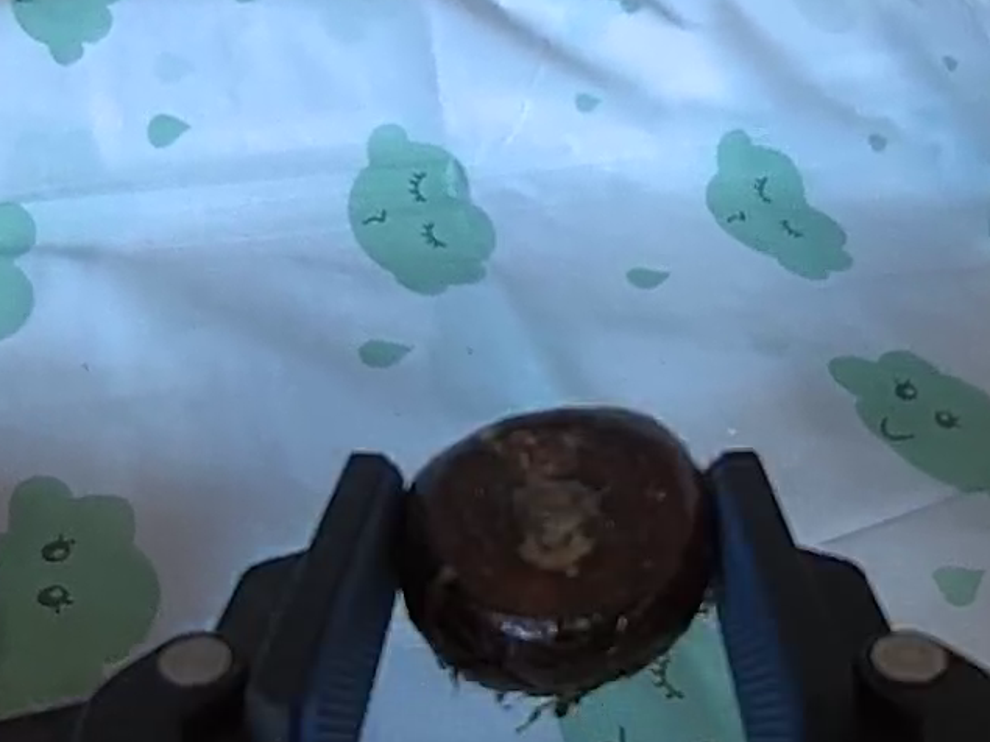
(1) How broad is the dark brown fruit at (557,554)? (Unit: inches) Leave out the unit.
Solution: 1.5
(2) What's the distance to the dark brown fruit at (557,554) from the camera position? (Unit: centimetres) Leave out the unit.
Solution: 10.2
